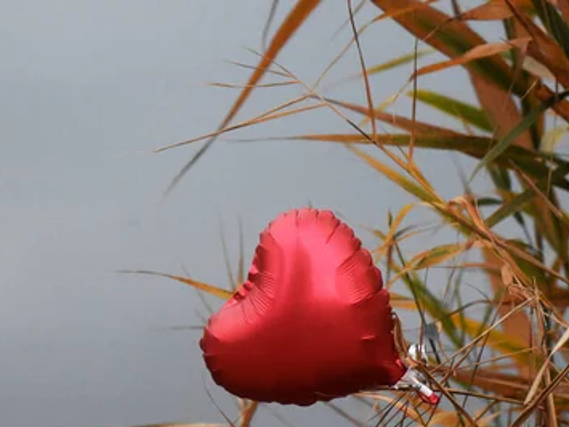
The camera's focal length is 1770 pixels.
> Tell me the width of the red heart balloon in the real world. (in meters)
0.25 meters
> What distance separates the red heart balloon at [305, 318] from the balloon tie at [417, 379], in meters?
0.19 meters
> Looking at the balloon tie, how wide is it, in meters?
0.04 meters
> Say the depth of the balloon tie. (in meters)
2.36 meters
